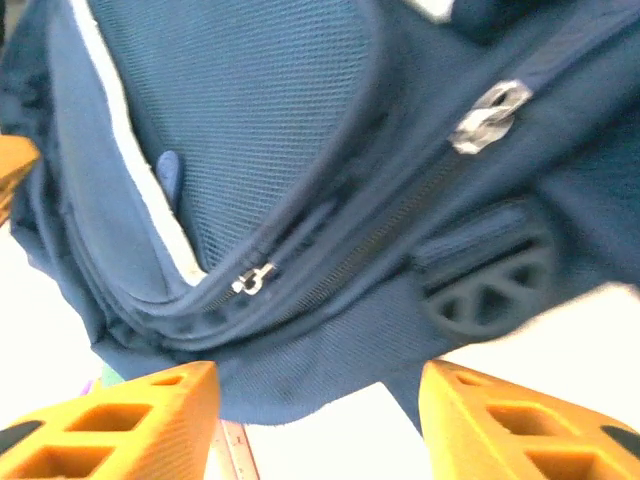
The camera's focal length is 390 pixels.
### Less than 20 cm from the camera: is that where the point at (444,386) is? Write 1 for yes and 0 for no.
1

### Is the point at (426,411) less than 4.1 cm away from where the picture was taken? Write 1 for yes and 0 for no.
0

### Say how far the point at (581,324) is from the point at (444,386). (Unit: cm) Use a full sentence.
The point at (581,324) and the point at (444,386) are 8.8 cm apart.

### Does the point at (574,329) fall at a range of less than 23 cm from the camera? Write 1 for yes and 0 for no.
1

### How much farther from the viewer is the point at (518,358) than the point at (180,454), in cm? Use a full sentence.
The point at (518,358) is farther from the camera than the point at (180,454) by 7.9 cm.

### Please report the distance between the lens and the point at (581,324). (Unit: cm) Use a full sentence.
The depth of the point at (581,324) is 13.5 cm.

